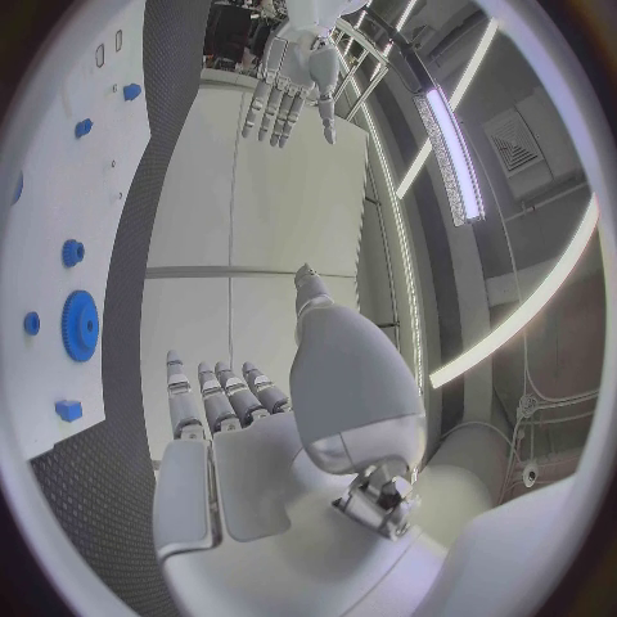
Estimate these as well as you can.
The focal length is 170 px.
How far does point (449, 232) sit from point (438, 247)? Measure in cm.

The distance is about 21.5 centimetres.

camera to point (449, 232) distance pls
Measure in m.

I'd say 1.616 metres.

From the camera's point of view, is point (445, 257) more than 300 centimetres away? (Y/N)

N

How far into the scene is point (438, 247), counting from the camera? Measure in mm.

I'd estimate 1723 millimetres.

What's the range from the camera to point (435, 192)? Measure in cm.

It's roughly 169.4 centimetres from the lens.

